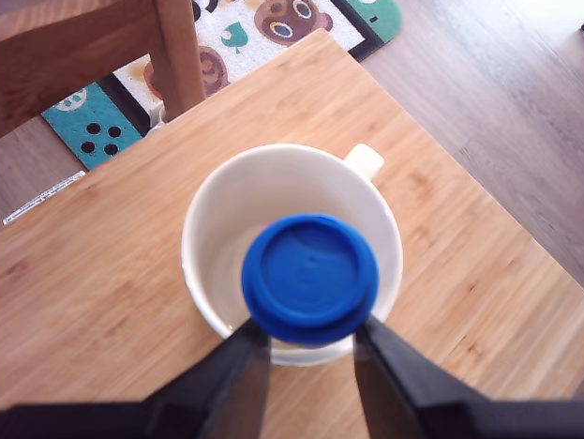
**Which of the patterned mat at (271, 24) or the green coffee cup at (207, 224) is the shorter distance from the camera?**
the green coffee cup

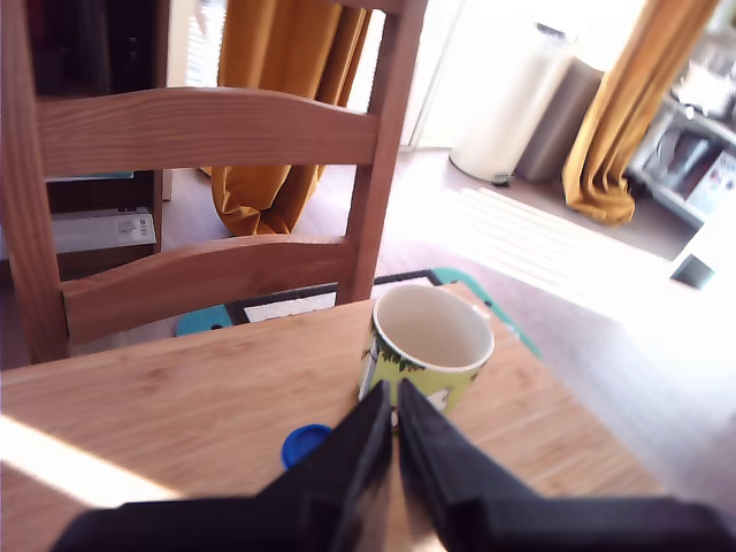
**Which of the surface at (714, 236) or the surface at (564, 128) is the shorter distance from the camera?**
the surface at (714, 236)

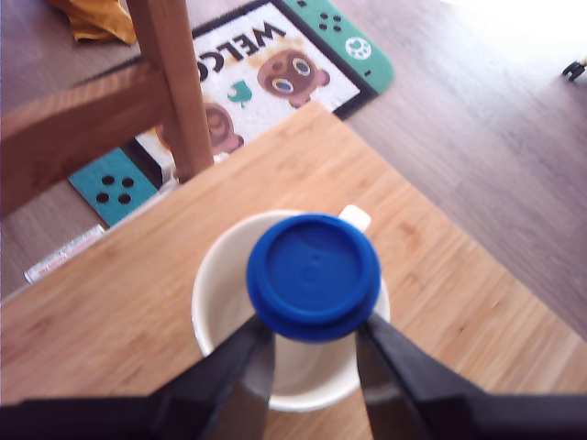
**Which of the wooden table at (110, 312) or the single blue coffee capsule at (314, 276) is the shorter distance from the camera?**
the single blue coffee capsule

